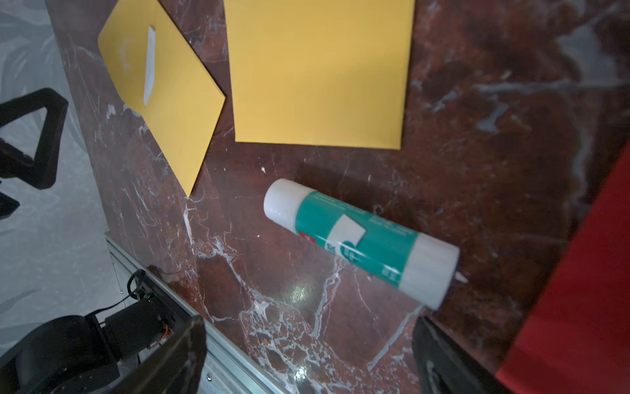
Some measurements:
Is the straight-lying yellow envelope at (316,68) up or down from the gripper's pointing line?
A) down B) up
B)
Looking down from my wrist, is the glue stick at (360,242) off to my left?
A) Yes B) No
B)
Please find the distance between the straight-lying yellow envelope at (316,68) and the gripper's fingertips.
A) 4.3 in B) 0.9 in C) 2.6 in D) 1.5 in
A)
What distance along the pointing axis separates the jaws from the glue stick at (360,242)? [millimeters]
10 mm.
